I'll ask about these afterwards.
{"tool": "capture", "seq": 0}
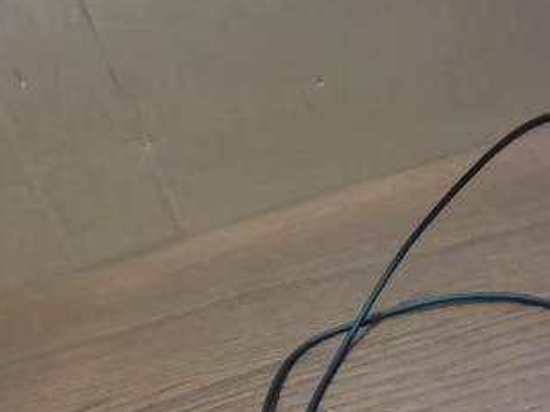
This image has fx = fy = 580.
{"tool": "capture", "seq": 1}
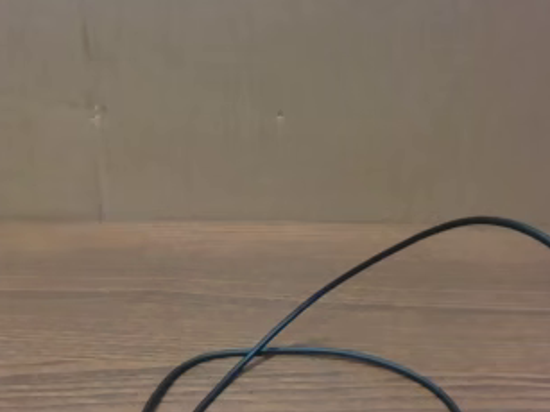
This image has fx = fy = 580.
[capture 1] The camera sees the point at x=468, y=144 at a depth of 61.9 centimeters.
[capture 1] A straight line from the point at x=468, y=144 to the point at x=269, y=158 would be 20.1 centimeters long.
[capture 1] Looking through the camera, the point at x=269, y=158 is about 62.1 centimeters away.
